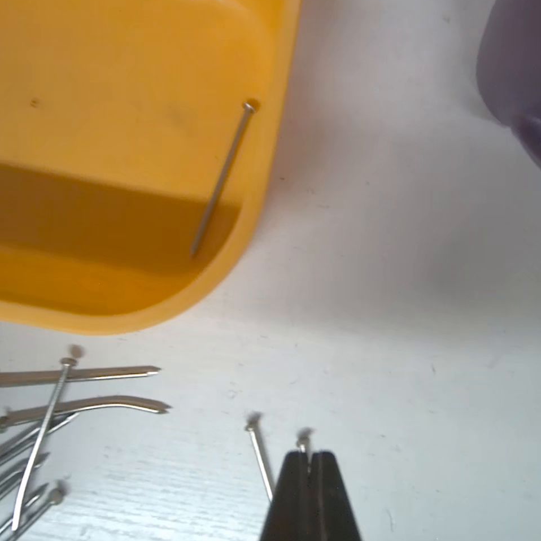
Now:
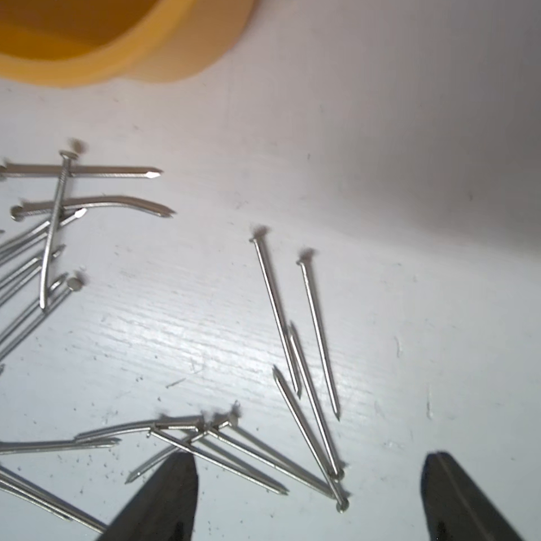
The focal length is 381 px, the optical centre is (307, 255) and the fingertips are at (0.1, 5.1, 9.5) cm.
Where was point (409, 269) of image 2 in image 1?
[393, 440]
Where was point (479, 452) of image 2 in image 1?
out of view
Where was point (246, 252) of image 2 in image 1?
[241, 440]
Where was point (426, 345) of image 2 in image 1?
[416, 515]
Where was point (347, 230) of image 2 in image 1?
[335, 409]
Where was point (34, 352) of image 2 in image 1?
out of view
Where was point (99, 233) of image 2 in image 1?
[88, 436]
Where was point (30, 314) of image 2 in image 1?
out of view
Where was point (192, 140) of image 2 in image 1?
[190, 340]
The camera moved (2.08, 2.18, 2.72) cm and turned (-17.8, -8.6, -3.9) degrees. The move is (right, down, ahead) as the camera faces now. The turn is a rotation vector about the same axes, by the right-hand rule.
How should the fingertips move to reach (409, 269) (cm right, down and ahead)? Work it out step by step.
Same point in image 1: (393, 440)
Lens distortion: small, but non-square pixels can throw off triangulation
Depth ≈ 16.3 cm
Right of the camera = (x - centre x) · depth / focal length = (409 - 307) · 16.3 / 381 = 4.4 cm
Down from the camera = (y - centre y) · depth / focal length = (269 - 255) · 16.3 / 381 = 0.6 cm
From the fingertips = (right, down, depth) - fingertips = (4.4, 0.6, 16.3) - (0.1, 5.1, 9.5) = (4.3, -4.5, 6.8) cm
Would the fingertips close on that exact spot? no
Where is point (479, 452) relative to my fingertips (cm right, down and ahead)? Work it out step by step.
Same point in image 1: out of view, so can't triangulate
Depth ≈ 17.8 cm
Right of the camera ≈ 8.1 cm
Down from the camera ≈ 8.6 cm
From the fingertips = (right, down, depth) - fingertips = (8.1, 8.6, 17.8) - (0.1, 5.1, 9.5) = (8.0, 3.5, 8.3) cm
Would the fingertips close on that exact spot? no
